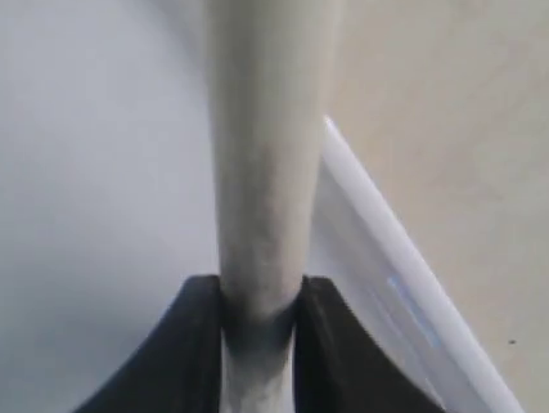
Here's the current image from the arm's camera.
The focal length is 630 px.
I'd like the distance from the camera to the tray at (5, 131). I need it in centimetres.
14.8 centimeters
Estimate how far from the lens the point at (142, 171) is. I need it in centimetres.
15.0 centimeters
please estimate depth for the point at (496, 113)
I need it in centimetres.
13.8 centimeters
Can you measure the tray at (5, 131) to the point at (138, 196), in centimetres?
3.4 centimeters
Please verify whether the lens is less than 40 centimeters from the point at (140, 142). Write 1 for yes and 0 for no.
1
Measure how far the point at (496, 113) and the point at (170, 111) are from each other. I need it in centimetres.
7.2 centimeters
